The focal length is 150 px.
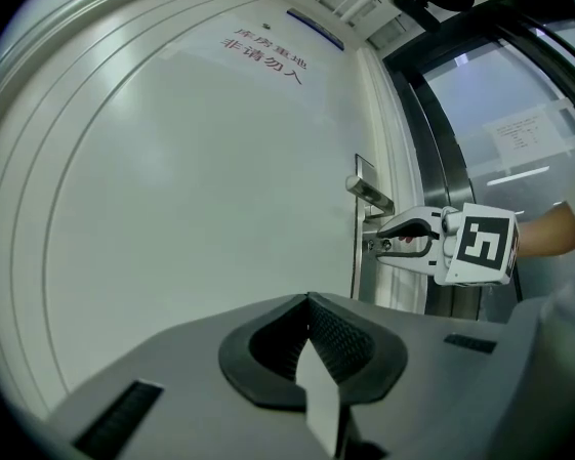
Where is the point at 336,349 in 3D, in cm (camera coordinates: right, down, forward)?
(2.6, 6.9, 7.3)

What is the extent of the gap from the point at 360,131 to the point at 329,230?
0.283 m

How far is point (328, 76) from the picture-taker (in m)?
0.289

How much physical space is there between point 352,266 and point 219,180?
243 millimetres

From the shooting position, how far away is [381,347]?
4.7cm

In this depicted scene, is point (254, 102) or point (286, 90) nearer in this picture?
point (254, 102)

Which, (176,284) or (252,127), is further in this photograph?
(252,127)

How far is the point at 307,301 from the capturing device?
0.100 metres

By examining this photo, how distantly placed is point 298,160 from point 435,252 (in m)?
0.238

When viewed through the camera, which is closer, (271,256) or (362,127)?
(271,256)

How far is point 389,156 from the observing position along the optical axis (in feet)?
1.032

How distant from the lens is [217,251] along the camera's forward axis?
0.162m

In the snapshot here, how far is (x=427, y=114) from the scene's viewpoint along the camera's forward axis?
466 mm

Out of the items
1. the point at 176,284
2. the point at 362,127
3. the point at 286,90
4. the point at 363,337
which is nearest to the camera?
the point at 363,337

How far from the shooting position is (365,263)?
10.32 inches

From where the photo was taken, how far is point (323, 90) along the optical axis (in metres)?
0.270

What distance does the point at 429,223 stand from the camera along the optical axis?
0.544 feet

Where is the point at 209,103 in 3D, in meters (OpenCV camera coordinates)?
(-0.110, -0.166, 0.161)

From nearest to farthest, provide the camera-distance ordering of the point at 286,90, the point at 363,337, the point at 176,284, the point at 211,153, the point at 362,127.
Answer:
the point at 363,337, the point at 176,284, the point at 211,153, the point at 286,90, the point at 362,127

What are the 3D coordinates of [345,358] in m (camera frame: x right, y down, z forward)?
(0.029, 0.069, 0.066)

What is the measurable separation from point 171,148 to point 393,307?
0.446 metres

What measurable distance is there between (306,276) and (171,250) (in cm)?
16.6

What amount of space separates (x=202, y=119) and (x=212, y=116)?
0.015m
